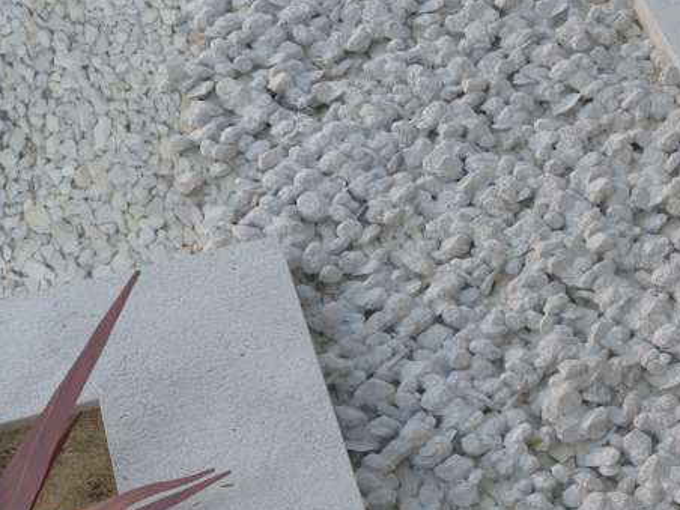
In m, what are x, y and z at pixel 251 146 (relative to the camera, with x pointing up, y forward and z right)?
(0.20, 2.44, -0.16)

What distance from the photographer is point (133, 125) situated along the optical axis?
8.19 ft

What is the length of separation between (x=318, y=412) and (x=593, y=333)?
0.49m

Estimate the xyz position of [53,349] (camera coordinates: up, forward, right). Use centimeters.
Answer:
(-15, 208, -44)

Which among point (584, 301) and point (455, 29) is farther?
point (455, 29)

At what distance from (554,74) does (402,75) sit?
0.29m

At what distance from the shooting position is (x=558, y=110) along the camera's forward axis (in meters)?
2.48

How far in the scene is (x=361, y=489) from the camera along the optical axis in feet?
6.66

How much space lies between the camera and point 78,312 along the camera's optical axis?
2.12m

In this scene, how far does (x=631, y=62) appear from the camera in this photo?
254 cm

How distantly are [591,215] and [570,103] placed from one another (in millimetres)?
279

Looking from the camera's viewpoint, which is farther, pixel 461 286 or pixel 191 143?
pixel 191 143

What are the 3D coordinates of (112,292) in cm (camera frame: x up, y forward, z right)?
(-6, 214, -36)

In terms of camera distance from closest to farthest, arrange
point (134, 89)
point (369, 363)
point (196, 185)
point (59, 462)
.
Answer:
point (59, 462) < point (369, 363) < point (196, 185) < point (134, 89)

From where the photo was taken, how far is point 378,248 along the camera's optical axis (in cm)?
232

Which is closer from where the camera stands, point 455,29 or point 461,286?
point 461,286

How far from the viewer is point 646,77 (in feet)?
8.33

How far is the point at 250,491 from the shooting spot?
6.34 ft

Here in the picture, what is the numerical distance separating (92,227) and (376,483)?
710mm

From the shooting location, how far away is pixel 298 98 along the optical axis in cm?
250

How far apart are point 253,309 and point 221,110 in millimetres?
516

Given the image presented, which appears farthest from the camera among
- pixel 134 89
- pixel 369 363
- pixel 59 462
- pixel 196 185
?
pixel 134 89

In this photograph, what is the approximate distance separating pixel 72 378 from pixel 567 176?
0.97 m
